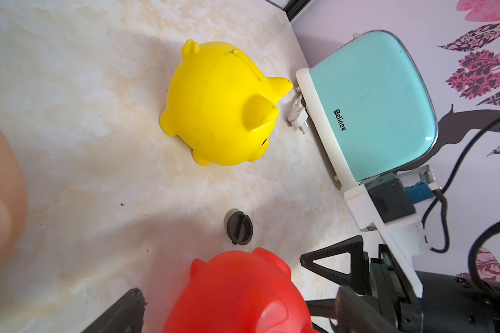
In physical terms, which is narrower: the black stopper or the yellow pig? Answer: the black stopper
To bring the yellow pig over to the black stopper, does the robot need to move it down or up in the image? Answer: down
